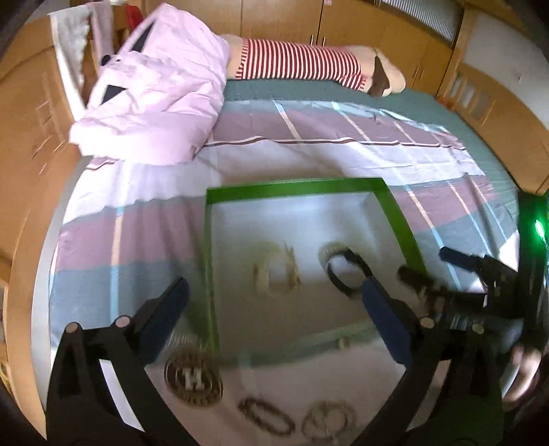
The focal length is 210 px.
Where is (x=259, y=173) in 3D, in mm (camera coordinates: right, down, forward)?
(-28, -85, 391)

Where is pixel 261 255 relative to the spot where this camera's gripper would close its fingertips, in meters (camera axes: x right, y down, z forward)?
(-0.018, 0.016, 0.165)

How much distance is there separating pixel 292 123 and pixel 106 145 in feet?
1.433

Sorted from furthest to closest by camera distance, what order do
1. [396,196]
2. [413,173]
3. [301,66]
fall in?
[301,66] → [413,173] → [396,196]

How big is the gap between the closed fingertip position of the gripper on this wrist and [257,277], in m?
0.154

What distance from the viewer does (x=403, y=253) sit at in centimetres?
27.1

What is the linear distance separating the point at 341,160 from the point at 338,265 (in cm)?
24.5

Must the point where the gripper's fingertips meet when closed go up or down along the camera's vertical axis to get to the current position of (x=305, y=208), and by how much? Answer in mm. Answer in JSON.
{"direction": "up", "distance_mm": 51}

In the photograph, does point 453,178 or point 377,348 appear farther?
point 453,178

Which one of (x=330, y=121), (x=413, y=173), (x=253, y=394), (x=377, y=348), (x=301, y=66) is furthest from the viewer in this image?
(x=301, y=66)

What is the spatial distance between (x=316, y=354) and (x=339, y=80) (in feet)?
3.080

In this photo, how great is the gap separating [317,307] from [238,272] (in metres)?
0.115

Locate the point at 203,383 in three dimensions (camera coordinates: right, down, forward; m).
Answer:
(-0.087, 0.201, 0.188)

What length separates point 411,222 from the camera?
1.158ft

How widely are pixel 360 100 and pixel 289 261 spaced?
2.297ft

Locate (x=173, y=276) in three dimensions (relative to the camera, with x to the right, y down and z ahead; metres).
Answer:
(-0.142, 0.081, 0.264)

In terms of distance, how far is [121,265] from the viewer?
26.1 cm

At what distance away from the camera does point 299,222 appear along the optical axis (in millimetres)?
329

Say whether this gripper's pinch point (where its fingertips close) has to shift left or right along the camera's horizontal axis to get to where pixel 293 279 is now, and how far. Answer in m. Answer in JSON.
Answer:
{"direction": "right", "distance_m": 0.026}

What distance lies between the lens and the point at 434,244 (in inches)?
12.87

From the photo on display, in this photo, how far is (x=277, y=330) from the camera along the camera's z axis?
238 mm

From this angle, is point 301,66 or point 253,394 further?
point 301,66

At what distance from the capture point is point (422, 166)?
1.533 feet

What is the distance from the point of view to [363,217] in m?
0.345

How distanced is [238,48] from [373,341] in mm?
922

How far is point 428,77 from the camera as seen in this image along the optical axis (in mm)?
923

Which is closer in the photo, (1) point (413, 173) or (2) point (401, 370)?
(2) point (401, 370)
